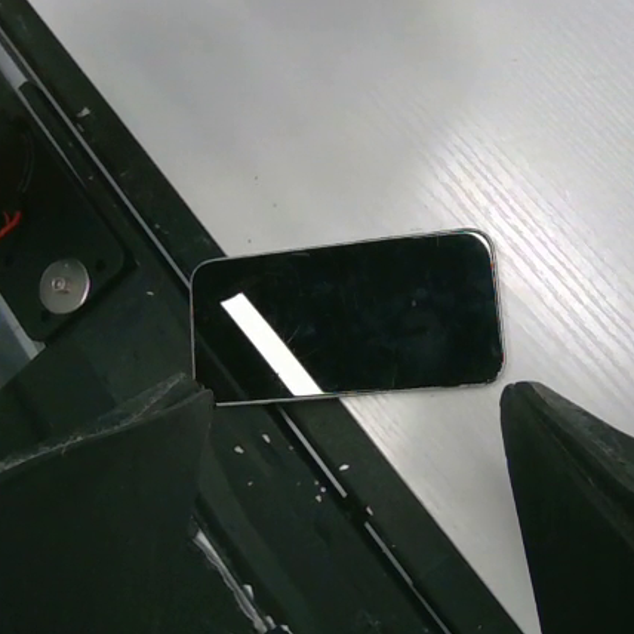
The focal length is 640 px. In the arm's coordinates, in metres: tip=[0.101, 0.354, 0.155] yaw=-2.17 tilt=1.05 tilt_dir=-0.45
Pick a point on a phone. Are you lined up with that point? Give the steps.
Phone: at (353, 317)
Where the gripper would land if lowered vertically: (436, 403)
Offset right in the image ≈ -0.037 m
Offset up in the image ≈ 0.040 m
Image right, in the arm's axes = (cos(yaw), sin(yaw)) = (cos(-2.17), sin(-2.17)) = (-0.564, -0.826)
Image up, in the arm's axes = (-sin(yaw), cos(yaw)) = (0.826, -0.564)
Move = offset right × image right + offset up × image up = -0.037 × (-0.564, -0.826) + 0.040 × (0.826, -0.564) = (0.054, 0.008) m
Target = tip + move = (0.101, 0.354) + (0.054, 0.008) = (0.155, 0.362) m
Distance to move = √(0.054² + 0.008²) = 0.055 m
Lined up (within 0.02 m)? 0.055 ≥ 0.02, so no
